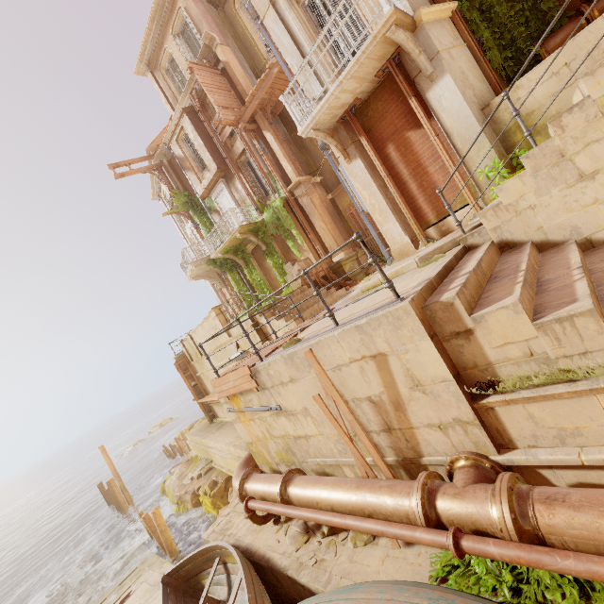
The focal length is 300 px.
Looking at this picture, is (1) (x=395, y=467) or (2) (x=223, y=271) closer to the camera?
(1) (x=395, y=467)

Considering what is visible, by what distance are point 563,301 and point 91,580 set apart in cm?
2365

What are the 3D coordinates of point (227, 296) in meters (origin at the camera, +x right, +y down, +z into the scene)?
(-5.83, -0.41, 23.75)

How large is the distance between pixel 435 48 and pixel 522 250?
5.16 metres

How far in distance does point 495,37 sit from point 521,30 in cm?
52

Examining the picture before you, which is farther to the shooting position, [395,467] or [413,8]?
[413,8]

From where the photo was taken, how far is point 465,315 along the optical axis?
3.29 meters

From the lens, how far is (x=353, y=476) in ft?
16.9

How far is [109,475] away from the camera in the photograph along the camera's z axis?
4559 centimetres

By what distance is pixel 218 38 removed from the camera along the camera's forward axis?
1507cm

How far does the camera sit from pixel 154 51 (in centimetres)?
1762

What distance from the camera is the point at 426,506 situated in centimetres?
345

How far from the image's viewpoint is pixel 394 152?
838 cm

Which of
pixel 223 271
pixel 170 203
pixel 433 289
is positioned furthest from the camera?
pixel 170 203

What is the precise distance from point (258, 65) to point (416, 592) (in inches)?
811

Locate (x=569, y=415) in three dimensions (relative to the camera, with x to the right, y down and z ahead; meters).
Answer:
(2.62, 1.11, 2.96)

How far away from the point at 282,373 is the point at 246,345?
748 cm

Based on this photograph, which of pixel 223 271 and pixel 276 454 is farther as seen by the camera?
pixel 223 271

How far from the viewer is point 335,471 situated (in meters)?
5.39

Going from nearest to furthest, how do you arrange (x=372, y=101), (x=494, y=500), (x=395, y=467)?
(x=494, y=500), (x=395, y=467), (x=372, y=101)

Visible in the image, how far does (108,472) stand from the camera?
48344 mm

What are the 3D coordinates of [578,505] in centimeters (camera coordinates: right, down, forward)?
(236, 173, 257)

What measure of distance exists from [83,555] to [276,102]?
31901 millimetres
